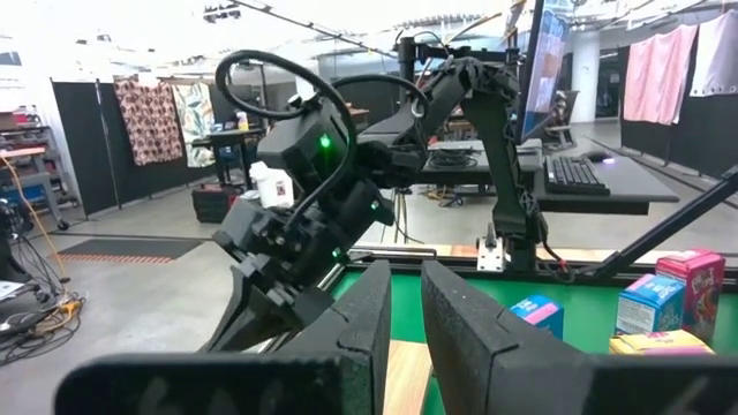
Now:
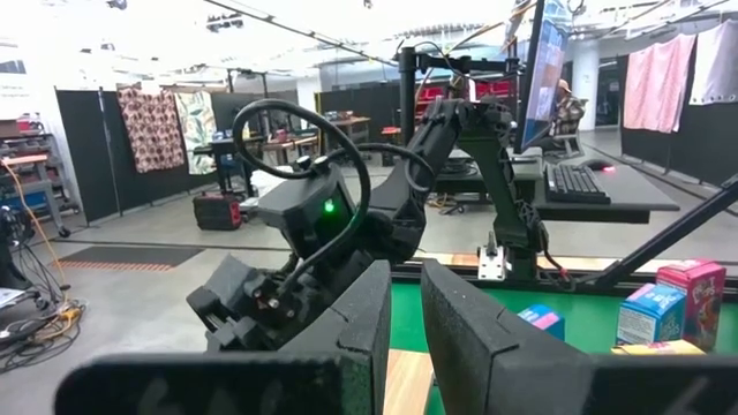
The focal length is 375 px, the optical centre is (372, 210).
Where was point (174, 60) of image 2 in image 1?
[171, 52]
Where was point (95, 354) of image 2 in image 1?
[95, 350]
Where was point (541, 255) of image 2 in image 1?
[540, 246]
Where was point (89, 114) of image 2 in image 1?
[86, 106]
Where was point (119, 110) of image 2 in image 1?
[116, 102]
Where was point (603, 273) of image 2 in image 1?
[602, 264]
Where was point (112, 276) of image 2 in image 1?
[111, 268]
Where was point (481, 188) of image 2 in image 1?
[480, 179]
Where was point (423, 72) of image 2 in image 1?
[422, 62]
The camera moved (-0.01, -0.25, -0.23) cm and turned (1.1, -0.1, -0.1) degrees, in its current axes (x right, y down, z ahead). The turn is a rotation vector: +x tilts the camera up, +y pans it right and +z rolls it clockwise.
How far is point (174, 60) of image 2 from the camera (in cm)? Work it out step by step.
In image 1: (171, 52)
Lens distortion: small
With the camera's turn undone = (171, 52) rotated by (-1.1, 0.1, 0.1) degrees = (174, 60)
Disparity in x = 174 - 174 = 0 px, too small to triangulate
Estimated depth ≈ 509.1 cm
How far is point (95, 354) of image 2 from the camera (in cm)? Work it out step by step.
In image 1: (95, 350)
Lens distortion: small
With the camera's turn undone = (95, 350) rotated by (-1.1, 0.1, 0.1) degrees = (94, 358)
Disparity in y = 358 - 354 = 4 px, too small to triangulate
Estimated depth ≈ 208.9 cm
